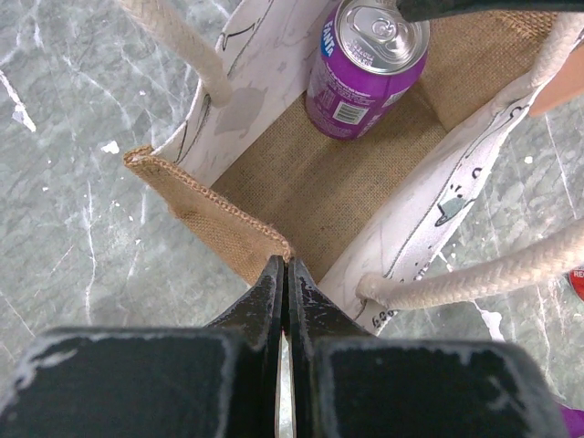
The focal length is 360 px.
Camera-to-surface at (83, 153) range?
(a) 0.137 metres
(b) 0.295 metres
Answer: (b)
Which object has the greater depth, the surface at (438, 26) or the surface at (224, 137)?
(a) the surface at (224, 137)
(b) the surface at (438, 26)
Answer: (a)
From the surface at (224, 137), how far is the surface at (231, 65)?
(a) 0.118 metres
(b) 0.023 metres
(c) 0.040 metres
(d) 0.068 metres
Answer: (d)
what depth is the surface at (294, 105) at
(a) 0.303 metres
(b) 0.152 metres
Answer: (a)
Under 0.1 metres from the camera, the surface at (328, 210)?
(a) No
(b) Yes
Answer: (a)
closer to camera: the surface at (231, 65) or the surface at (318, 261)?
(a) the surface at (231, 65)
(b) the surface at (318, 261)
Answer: (a)
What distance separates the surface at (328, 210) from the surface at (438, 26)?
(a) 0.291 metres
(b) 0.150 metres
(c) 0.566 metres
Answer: (b)
